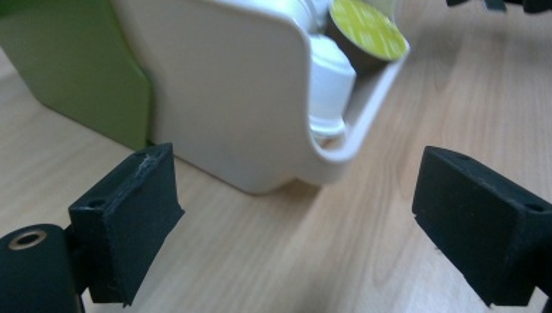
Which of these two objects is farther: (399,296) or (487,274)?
(399,296)

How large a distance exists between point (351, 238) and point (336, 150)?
0.192 ft

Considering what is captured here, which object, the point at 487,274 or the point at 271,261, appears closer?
the point at 487,274

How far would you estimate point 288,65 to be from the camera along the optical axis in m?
0.105

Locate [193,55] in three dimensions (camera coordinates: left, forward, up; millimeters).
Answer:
(34, 125, 42)

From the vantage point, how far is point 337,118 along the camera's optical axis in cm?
14.9

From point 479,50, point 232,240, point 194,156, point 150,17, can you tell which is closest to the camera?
point 150,17

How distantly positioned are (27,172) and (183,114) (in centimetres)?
12.2

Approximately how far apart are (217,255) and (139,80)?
0.316 ft

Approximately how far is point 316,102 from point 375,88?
0.153ft

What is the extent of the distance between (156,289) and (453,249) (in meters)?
0.129

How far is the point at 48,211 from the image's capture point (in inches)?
6.86

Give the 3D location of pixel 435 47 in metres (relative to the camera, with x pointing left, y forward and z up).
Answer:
(-0.161, 0.313, 0.111)

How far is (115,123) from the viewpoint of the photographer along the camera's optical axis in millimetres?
192

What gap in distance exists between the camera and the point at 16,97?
0.810 feet

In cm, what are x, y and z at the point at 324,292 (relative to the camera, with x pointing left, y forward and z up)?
(-2.3, 14.8, -6.5)

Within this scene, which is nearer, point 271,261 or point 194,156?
point 271,261

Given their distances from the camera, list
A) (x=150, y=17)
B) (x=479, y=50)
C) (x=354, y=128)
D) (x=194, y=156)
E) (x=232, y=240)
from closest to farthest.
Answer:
(x=150, y=17), (x=354, y=128), (x=232, y=240), (x=194, y=156), (x=479, y=50)

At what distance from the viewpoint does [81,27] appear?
14.3 cm

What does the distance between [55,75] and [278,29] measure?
0.170 metres

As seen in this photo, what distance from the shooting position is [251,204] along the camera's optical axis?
18.1 cm

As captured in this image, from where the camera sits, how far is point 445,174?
79 mm

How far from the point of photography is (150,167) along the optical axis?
8.1 centimetres
